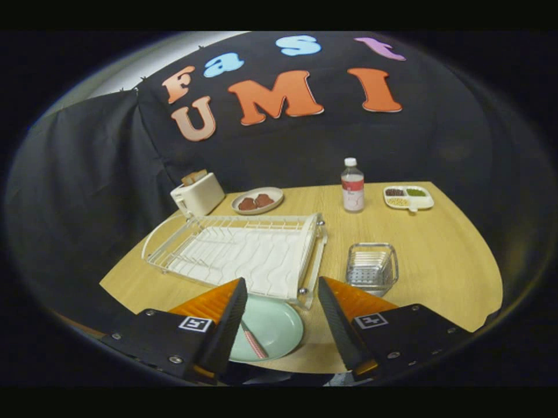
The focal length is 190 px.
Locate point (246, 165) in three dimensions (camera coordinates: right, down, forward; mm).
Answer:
(-140, -217, 790)

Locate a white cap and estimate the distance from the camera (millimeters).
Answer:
(350, 162), 427 millimeters

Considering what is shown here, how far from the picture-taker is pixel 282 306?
286 millimetres

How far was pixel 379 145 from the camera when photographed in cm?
57.1

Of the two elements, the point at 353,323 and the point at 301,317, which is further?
the point at 301,317

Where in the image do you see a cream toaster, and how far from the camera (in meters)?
[197, 194], 0.653 meters

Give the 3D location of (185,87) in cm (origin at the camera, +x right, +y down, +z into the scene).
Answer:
(-42.2, -64.9, 61.8)

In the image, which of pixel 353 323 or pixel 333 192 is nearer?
pixel 353 323

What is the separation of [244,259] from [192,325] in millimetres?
382

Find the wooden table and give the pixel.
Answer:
(438, 266)

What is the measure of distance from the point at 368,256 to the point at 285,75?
0.691 metres

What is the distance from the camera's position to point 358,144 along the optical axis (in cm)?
59.5

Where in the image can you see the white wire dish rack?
(240, 252)

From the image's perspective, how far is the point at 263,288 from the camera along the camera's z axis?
34.7 cm

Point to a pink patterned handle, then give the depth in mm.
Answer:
(253, 341), 236 mm

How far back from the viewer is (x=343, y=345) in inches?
2.57

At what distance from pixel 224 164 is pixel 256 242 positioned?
510 mm

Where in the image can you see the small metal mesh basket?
(373, 268)

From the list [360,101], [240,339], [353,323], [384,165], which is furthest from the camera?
[384,165]

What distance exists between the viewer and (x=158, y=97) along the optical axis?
2.220 ft

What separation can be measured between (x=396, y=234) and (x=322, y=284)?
35.3cm

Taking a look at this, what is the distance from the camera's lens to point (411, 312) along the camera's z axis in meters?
0.064

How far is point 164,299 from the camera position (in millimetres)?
367
